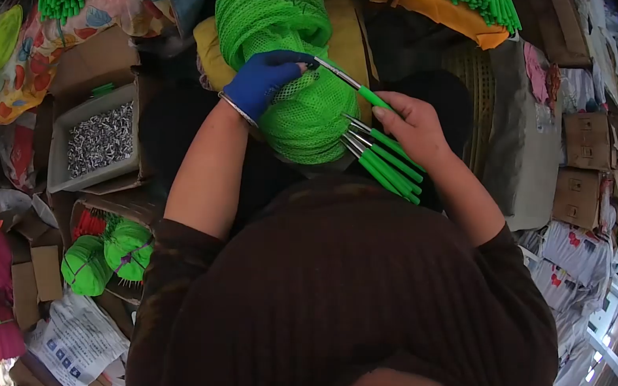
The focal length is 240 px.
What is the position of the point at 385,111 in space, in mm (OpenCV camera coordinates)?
(97, -103, 283)

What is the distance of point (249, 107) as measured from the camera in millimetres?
275

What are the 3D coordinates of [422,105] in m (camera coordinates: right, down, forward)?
(0.140, -0.106, 0.260)

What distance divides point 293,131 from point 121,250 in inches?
22.55

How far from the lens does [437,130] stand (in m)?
0.267

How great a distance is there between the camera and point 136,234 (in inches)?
21.87

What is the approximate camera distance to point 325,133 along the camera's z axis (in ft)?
1.285

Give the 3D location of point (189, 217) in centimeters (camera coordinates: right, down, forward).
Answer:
(-14.0, 2.9, 26.0)

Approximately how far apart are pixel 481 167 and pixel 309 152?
0.553 metres

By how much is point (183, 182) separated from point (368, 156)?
28.6cm

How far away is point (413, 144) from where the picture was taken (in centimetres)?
27.0

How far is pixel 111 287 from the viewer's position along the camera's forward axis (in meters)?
0.639

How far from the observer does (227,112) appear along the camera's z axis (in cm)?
27.5

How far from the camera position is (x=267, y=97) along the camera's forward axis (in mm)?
285

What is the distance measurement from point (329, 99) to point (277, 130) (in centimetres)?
9.9

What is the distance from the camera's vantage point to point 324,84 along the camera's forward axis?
330 mm

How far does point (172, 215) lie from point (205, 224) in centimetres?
5.0
